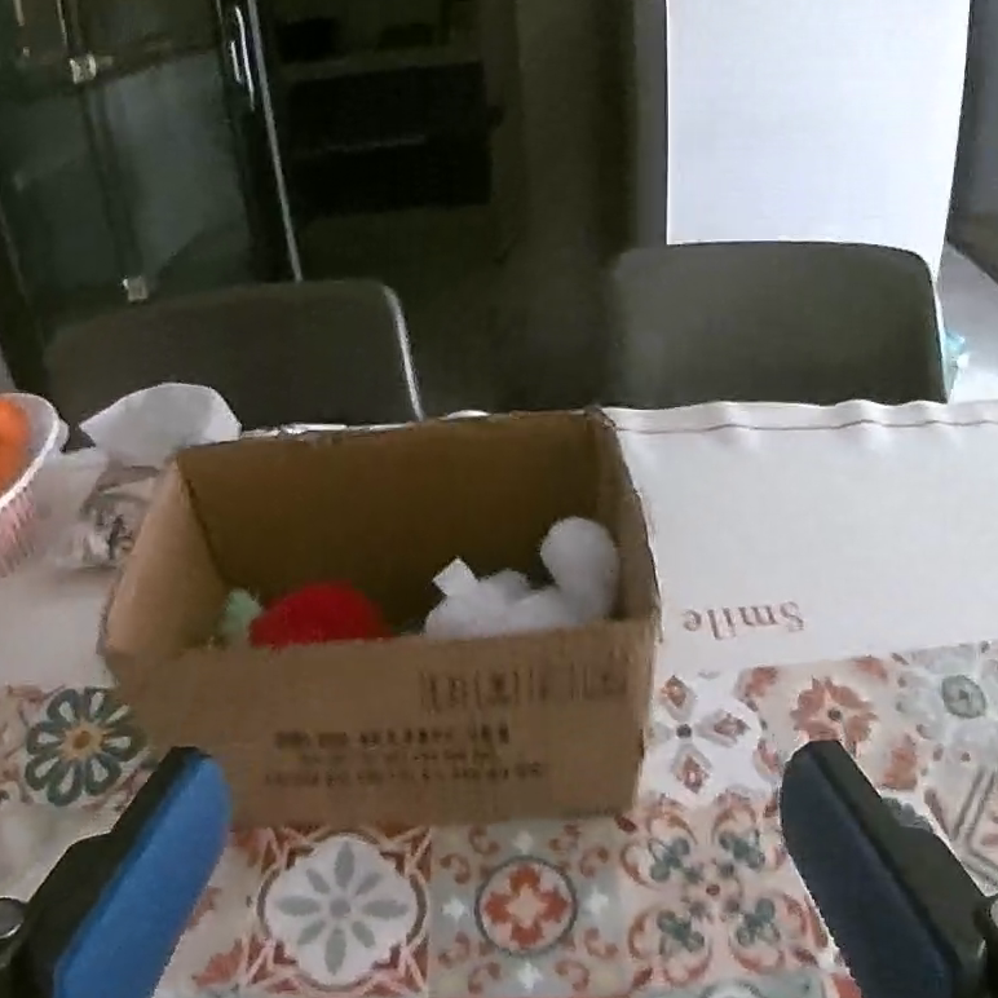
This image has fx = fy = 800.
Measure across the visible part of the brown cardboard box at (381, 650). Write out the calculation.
Physical span ≈ 20.1 cm
Edge pixels: (367, 430), (393, 821)
Apparent span = sqrt((393 - 367)^2 + (821 - 430)^2) = 392 px
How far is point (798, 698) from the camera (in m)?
0.44
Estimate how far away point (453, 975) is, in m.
0.33
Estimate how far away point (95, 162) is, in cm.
136.9
